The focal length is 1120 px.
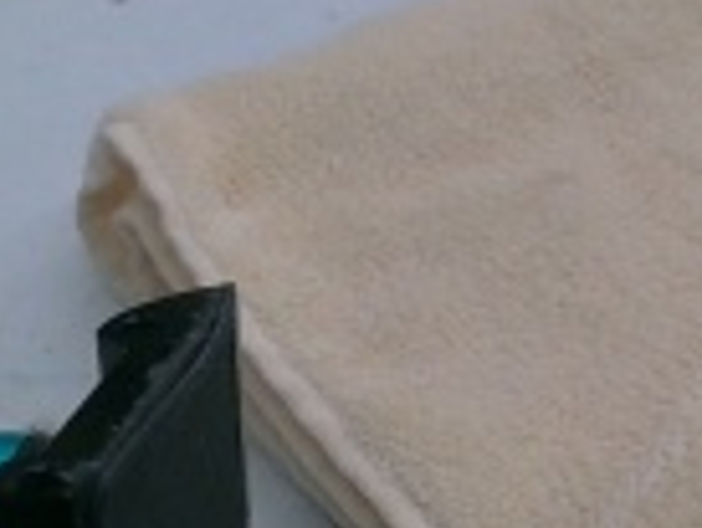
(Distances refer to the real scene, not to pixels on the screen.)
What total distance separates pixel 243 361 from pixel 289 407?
1.3 cm

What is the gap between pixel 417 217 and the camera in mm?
215

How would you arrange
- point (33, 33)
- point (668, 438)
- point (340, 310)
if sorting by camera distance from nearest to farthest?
point (668, 438) < point (340, 310) < point (33, 33)

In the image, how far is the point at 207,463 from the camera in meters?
0.092

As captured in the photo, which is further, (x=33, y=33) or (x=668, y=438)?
(x=33, y=33)

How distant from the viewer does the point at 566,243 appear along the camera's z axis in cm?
21.0

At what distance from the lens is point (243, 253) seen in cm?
20.8

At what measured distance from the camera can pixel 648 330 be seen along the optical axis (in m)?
0.194

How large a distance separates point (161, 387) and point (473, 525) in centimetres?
9.3

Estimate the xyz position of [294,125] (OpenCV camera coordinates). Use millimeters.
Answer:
(-11, -28, 231)

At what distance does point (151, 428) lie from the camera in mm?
81

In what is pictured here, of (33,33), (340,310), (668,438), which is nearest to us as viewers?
(668,438)

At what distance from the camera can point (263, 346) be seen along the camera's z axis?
0.191 metres

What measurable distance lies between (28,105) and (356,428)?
14.5cm

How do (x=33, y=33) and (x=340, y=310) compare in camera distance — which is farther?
(x=33, y=33)

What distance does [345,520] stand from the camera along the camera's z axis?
0.603 feet

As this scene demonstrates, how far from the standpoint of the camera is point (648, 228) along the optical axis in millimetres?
212

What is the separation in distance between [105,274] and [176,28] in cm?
9.3

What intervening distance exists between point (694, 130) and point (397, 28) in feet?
0.229

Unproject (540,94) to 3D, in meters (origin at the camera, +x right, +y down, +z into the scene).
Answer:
(0.041, -0.036, 0.238)

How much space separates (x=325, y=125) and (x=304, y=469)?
0.076 metres

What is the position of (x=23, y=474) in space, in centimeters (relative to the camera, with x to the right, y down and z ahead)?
(-2.1, 1.4, 7.3)
